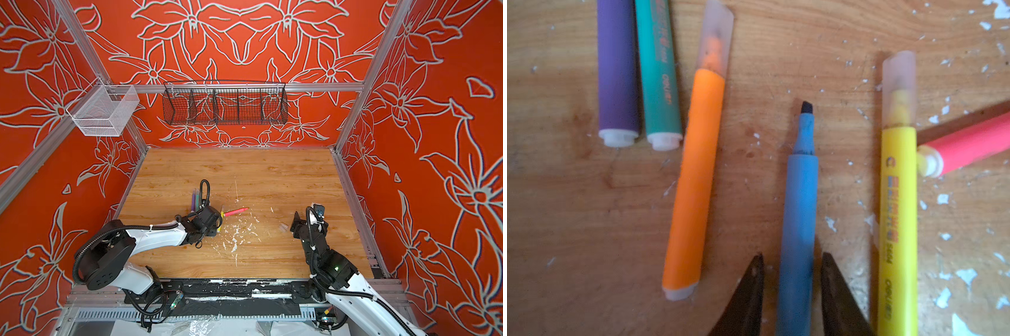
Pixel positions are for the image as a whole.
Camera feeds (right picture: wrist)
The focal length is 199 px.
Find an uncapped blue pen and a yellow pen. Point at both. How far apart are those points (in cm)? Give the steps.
Uncapped blue pen: pixel (798, 221), depth ≈ 9.0 cm
Yellow pen: pixel (899, 226), depth ≈ 8.9 cm
Offset across the image ≈ 4.4 cm
Depth offset = 9.0 − 8.9 = 0.1 cm
Total distance = √(offset across the image² + depth offset²) = √(4.4² + 0.1²) = 4.4 cm
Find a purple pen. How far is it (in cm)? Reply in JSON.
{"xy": [618, 61], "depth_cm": 9.9}
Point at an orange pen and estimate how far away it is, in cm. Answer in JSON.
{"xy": [696, 177], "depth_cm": 9.3}
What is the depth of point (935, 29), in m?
0.114
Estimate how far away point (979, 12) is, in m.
0.115
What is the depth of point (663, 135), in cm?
9.6
